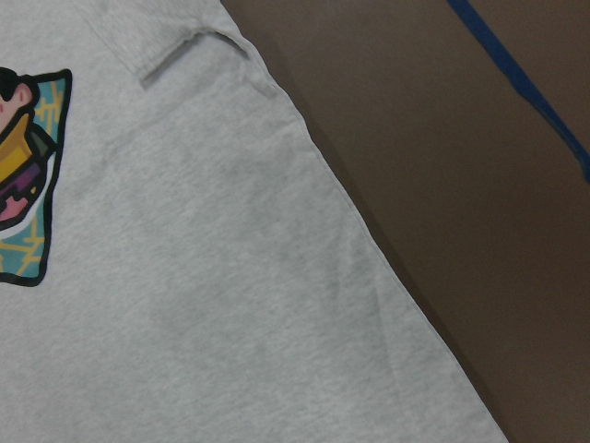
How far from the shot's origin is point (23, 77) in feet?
1.235

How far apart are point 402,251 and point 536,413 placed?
118 mm

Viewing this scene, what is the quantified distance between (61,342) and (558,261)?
36.3cm

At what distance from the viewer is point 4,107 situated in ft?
1.248

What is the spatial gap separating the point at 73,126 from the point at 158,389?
8.81 inches

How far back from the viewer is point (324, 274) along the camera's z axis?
0.933 feet

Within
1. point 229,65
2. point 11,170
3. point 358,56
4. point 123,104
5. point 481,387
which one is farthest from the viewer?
point 11,170

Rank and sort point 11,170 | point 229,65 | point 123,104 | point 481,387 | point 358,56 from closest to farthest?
point 481,387 → point 358,56 → point 229,65 → point 123,104 → point 11,170

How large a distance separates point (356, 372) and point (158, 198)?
0.191 m

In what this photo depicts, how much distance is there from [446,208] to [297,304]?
0.115 meters

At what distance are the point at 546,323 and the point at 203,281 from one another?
222 millimetres

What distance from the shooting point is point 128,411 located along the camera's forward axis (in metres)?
0.321

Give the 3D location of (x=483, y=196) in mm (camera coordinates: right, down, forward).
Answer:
(114, -15, 260)

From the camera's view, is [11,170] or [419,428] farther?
[11,170]

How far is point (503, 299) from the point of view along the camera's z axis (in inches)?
9.97

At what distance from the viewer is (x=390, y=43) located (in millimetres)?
284

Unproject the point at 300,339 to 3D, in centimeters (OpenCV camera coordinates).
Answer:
(0.3, 8.0, 28.6)

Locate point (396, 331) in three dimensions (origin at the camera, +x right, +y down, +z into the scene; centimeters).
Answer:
(6.3, 7.0, 26.8)

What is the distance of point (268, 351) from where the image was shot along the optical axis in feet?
0.958

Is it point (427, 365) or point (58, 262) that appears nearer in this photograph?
point (427, 365)

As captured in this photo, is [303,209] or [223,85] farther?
[223,85]

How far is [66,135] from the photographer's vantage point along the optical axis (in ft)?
1.173

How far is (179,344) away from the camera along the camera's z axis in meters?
0.312
